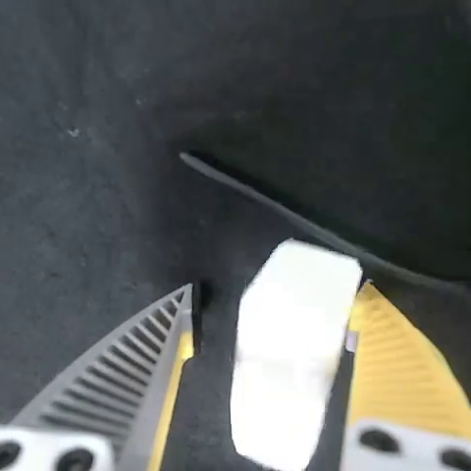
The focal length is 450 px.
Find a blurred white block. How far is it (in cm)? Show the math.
Location: (293, 343)
Endpoints: (236, 342), (337, 368)
Span in pixels = √((337 - 236)² + (368 - 342)²) = 104 px
Physical span ≈ 2.2 cm
Depth = focal length × physical span / span in pixels = 450 × 2.2 / 104 = 9.5 cm
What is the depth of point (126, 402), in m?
0.09
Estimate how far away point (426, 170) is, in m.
0.11
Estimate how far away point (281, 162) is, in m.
0.11
